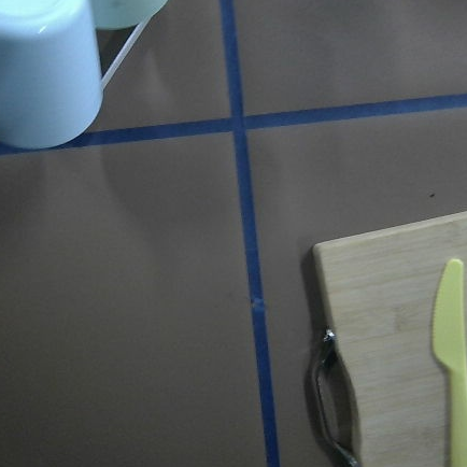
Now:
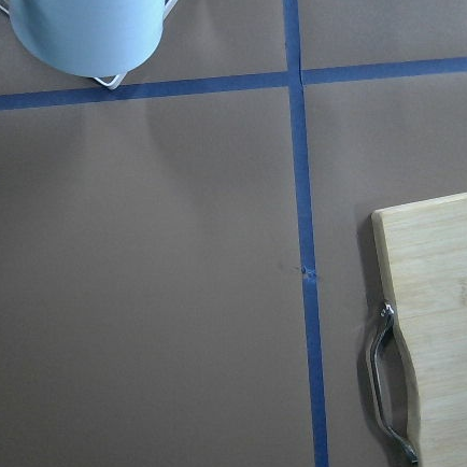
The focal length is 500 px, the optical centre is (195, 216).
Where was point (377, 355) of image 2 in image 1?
[321, 376]
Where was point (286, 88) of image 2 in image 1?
[231, 133]
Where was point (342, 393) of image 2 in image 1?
[290, 412]
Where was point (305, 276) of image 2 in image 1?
[253, 304]
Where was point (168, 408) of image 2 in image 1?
[129, 430]
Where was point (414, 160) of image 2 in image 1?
[351, 197]
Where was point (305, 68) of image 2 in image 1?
[247, 114]
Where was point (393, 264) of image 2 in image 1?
[332, 294]
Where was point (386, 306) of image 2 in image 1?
[328, 332]
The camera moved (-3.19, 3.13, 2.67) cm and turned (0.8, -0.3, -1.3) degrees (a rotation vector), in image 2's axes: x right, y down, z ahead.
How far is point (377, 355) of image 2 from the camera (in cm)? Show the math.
Match in image 1: (321, 376)
Lens distortion: small
Corrected for the turn = (321, 376) rotated by (-0.8, 0.3, 1.3) degrees = (321, 387)
Parallax in x = 321 - 377 = -56 px
Pixels from centre = 321 - 195 = 126 px
Depth = (focal length * move right - pixels from centre * move ahead) / parallax = (500 * (-3.19) - 126 * 2.67) / (-56) = (-1595 - 336.42) / (-56) = -1931.42 / (-56) = 34.5 cm
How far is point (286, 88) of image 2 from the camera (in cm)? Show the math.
Match in image 1: (231, 133)
Lens distortion: small
Corrected for the turn = (231, 133) rotated by (-0.8, 0.3, 1.3) degrees = (235, 141)
Parallax in y = 141 - 88 = 53 px
Pixels from centre = 141 - 216 = -75 px
Depth = (focal length * move down - pixels from centre * move ahead) / parallax = (500 * 3.13 - (-75) * 2.67) / 53 = (1565 - (-200.25)) / 53 = 1765.25 / 53 = 33.3 cm
